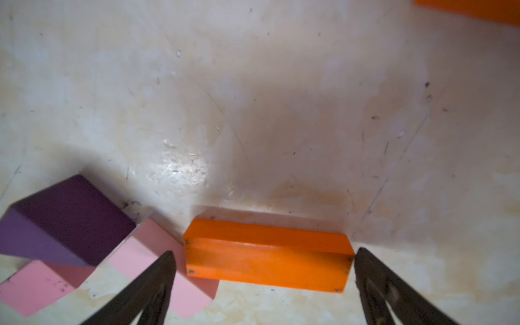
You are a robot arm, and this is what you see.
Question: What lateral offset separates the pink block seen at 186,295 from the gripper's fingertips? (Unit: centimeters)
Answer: Best guess: 4.5 centimeters left.

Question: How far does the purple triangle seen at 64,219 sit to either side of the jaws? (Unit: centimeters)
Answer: From here, 9.5 centimeters left.

